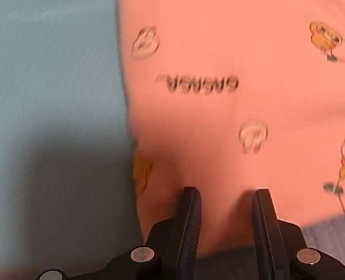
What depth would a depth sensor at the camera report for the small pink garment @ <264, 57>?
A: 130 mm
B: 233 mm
A

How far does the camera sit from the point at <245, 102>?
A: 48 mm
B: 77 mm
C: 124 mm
C

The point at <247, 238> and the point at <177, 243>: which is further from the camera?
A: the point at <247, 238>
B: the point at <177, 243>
A

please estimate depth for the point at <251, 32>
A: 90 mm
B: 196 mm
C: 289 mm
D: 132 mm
D

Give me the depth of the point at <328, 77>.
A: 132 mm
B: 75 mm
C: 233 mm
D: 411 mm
A

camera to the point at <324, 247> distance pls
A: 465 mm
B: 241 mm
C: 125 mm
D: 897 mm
C

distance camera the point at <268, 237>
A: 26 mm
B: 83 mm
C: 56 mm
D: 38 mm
B

